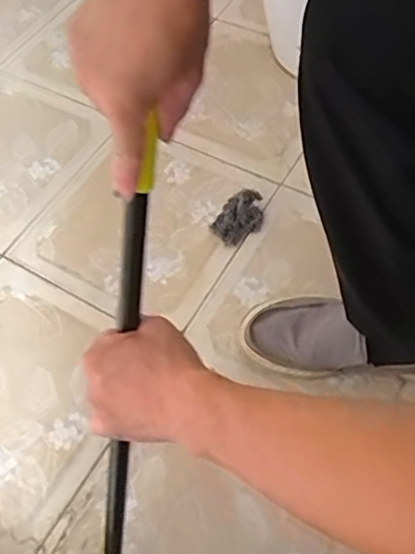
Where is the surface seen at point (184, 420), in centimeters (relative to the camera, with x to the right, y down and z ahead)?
(-1.5, 9.6, 40.6)

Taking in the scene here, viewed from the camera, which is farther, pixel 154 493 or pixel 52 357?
pixel 52 357

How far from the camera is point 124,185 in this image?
398 millimetres

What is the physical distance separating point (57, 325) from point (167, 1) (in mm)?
561

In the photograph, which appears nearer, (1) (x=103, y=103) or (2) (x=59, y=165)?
(1) (x=103, y=103)

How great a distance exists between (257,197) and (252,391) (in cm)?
49.8

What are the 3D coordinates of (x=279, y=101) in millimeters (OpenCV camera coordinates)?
(123, -301, 948)

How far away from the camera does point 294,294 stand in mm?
773

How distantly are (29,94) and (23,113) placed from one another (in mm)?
43

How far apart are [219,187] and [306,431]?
60.2 centimetres

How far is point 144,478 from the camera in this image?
68.3 centimetres

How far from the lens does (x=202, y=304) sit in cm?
78.6

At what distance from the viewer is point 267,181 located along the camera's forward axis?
0.868 meters

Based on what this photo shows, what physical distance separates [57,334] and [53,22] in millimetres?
656

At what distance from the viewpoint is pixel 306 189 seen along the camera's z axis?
853mm

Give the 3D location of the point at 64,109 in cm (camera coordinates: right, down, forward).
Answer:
(-24.4, -28.9, 97.2)

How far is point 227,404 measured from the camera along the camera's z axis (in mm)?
371

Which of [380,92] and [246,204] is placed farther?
[246,204]

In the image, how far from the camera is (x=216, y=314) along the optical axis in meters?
0.776

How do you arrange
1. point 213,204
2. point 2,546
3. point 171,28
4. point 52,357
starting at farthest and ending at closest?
point 213,204
point 52,357
point 2,546
point 171,28

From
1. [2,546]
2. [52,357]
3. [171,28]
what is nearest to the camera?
[171,28]

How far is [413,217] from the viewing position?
45.1 centimetres

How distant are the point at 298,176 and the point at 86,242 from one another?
332 mm
